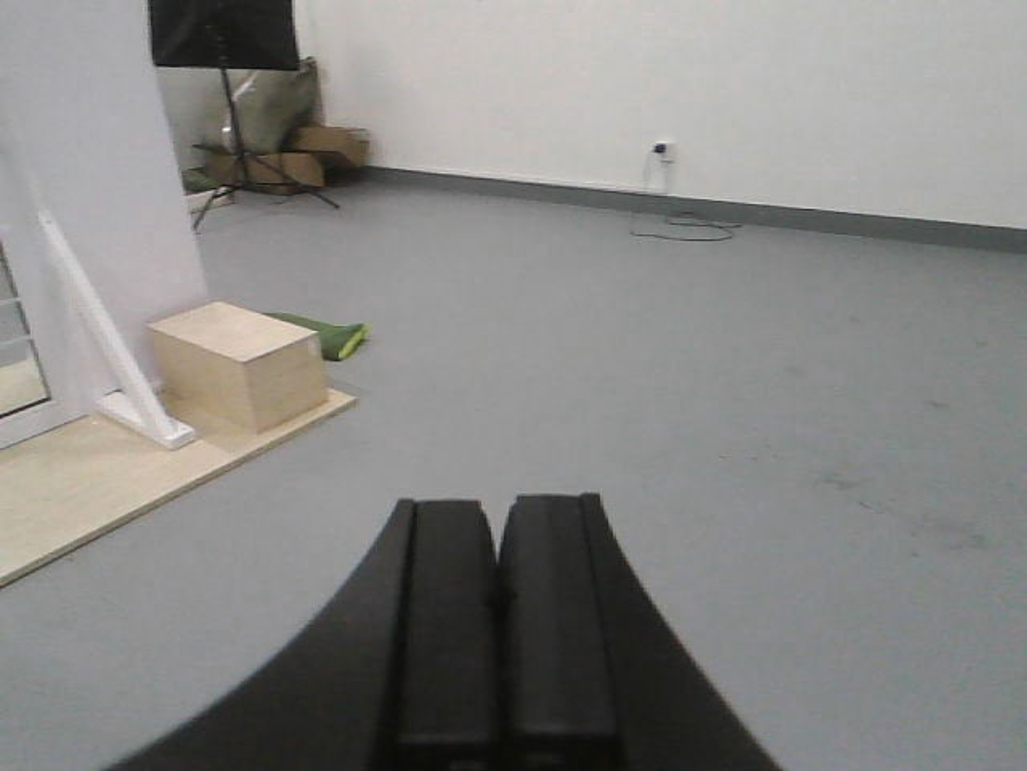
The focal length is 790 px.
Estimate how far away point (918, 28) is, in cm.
300.6
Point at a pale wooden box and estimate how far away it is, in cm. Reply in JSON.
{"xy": [247, 368], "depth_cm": 196.5}
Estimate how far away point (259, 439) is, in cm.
200.2
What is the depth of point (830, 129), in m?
3.322
